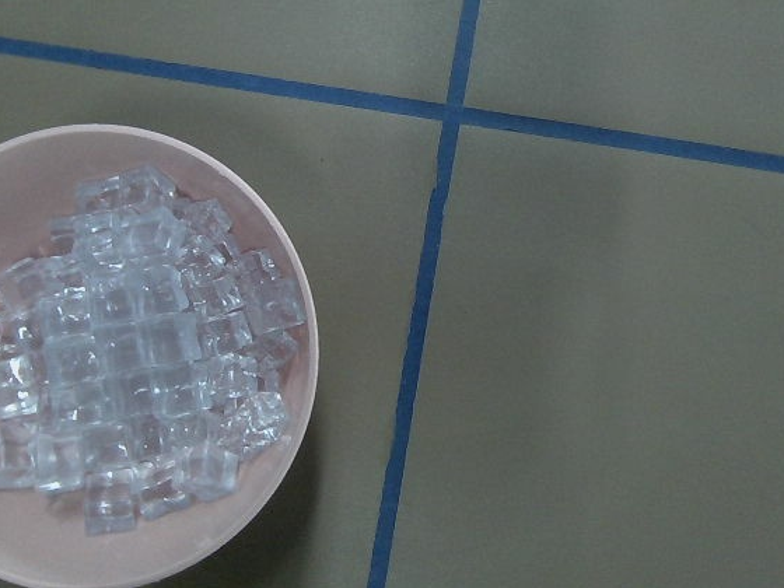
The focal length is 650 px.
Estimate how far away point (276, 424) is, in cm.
32.1
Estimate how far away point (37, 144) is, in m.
0.288
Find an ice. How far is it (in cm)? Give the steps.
Position in the image: (109, 507)
Edges: (107, 471), (110, 531)
Apparent size = √((110 - 107)² + (531 - 471)²) = 60 px
Actual size ≈ 2.9 cm
Distance from the camera = focal length · actual size / apparent size = 650 · 2.9 / 60 = 31.4 cm
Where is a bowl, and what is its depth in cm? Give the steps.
Position in the image: (25, 538)
Edges: (133, 128), (133, 585)
Apparent size = 585 - 128 = 457 px
Actual size ≈ 19.7 cm
Distance from the camera = focal length · actual size / apparent size = 650 · 19.7 / 457 = 28.0 cm
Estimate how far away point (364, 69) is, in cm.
38.3
